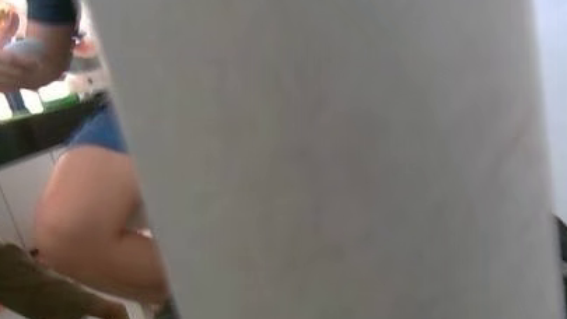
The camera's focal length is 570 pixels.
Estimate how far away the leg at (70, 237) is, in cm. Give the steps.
Actual size ≈ 14.7 cm
Opposite edges: (38, 247), (129, 221)
Apparent size = √((129 - 38)² + (247 - 221)²) = 95 px
Depth = focal length · actual size / apparent size = 570 · 14.7 / 95 = 88.2 cm
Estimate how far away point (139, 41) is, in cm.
6.2
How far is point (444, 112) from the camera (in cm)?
6.0
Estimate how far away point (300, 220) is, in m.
0.06
